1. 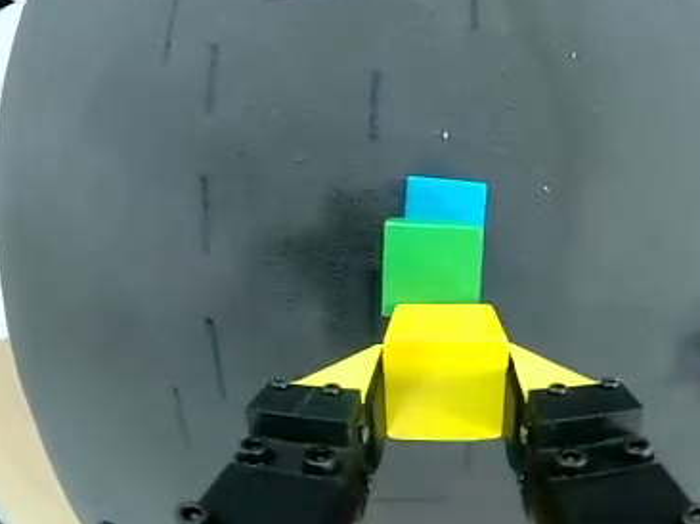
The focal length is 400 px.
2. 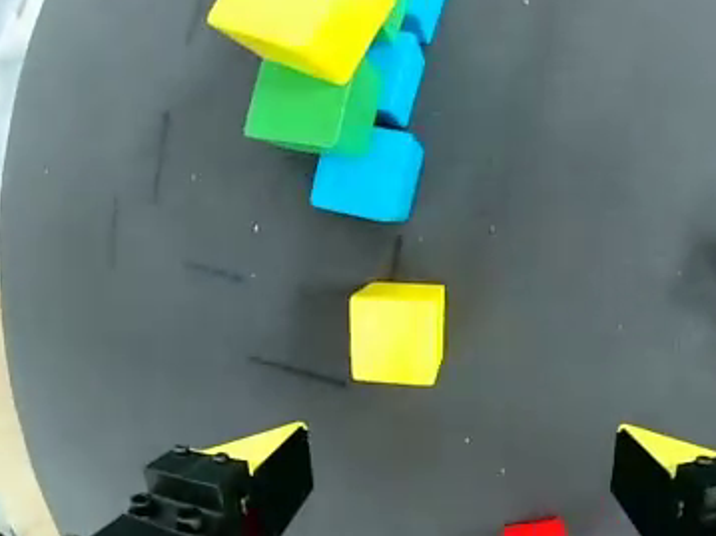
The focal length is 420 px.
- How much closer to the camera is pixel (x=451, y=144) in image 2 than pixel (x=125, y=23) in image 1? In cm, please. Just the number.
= 2.7
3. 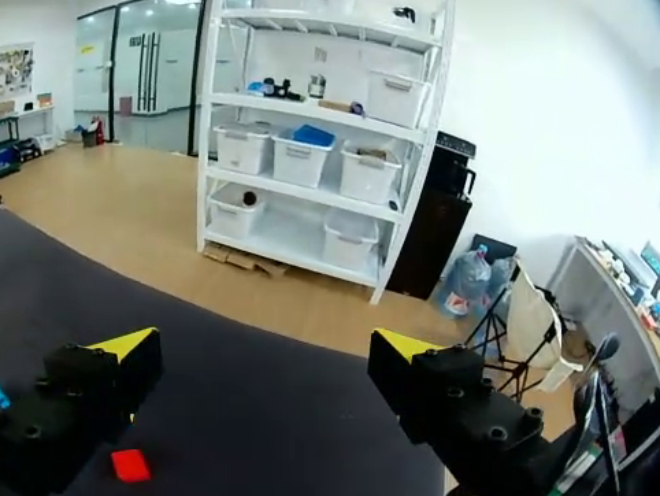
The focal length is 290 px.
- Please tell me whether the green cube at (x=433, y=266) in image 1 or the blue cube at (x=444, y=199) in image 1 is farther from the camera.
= blue cube
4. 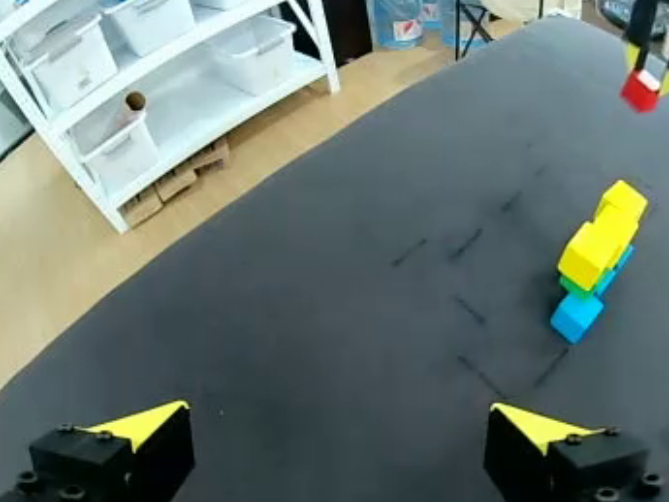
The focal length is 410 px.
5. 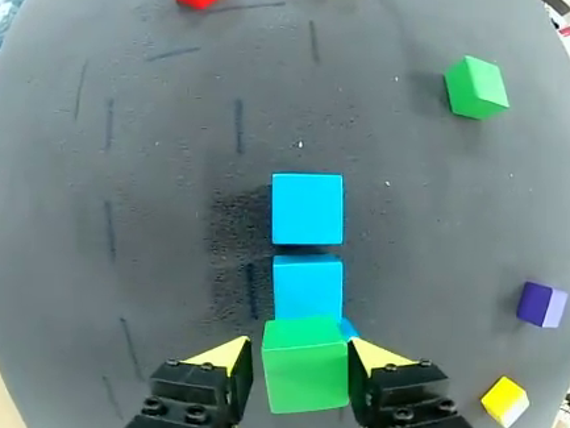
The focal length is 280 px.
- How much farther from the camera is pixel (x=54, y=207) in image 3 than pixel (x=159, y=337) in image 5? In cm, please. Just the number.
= 146.0
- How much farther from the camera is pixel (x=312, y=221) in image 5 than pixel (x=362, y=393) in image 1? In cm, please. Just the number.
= 2.7
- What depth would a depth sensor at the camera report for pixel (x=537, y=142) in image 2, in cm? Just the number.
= 14.6
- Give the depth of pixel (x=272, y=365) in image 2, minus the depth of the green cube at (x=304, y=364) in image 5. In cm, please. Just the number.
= 10.7
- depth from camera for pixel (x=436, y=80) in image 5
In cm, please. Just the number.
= 15.0
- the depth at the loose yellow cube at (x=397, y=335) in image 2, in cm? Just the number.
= 13.6
